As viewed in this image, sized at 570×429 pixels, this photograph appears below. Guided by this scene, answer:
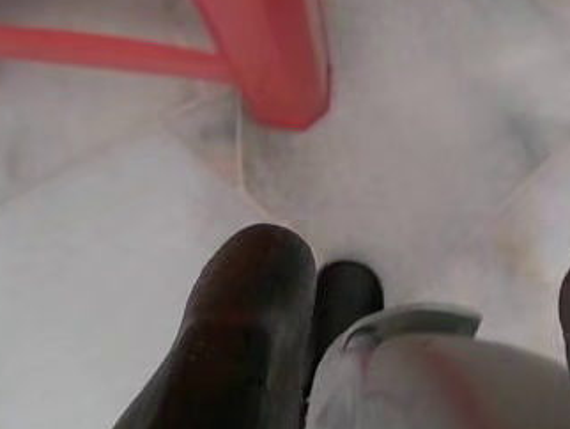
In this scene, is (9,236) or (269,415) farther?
(9,236)

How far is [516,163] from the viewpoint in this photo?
2.098 feet

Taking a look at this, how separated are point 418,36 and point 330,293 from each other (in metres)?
0.246

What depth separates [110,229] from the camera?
0.654 m

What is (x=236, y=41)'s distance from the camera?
45.4 cm

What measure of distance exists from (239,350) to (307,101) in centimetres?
53.0

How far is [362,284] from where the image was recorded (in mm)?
624

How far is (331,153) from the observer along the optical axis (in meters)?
0.648

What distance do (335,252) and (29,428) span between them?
0.994 ft

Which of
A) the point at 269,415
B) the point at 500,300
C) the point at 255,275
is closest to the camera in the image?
the point at 269,415

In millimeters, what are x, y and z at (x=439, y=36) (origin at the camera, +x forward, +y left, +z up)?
(652, -141, 162)

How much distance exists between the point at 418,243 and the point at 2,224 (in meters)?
0.361

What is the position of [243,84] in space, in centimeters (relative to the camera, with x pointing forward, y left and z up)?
(53.7, 2.9, 9.4)

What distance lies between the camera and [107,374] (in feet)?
2.119

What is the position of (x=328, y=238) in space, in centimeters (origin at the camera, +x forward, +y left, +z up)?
(64.2, -3.9, -2.2)

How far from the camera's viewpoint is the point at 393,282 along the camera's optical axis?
0.637m

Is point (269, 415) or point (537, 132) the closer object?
point (269, 415)

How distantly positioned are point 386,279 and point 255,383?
58.0cm

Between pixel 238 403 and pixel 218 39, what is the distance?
41.4 cm

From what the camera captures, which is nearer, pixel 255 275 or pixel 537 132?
pixel 255 275

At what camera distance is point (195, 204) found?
651mm

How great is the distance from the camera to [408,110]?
0.648 m

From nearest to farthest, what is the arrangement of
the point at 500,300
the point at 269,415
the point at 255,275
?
the point at 269,415 → the point at 255,275 → the point at 500,300
